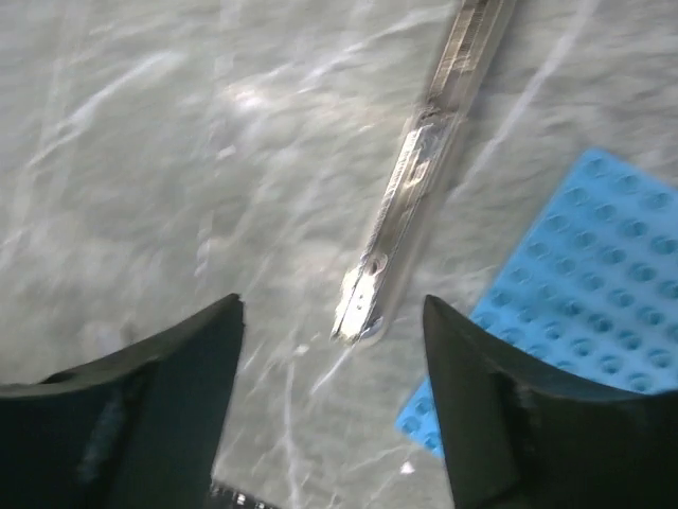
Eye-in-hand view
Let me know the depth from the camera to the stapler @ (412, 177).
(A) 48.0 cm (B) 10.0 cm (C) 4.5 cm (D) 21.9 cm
(D) 21.9 cm
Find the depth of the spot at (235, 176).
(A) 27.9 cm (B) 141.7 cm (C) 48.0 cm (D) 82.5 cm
(A) 27.9 cm
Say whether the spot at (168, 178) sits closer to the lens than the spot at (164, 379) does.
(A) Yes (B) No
(B) No
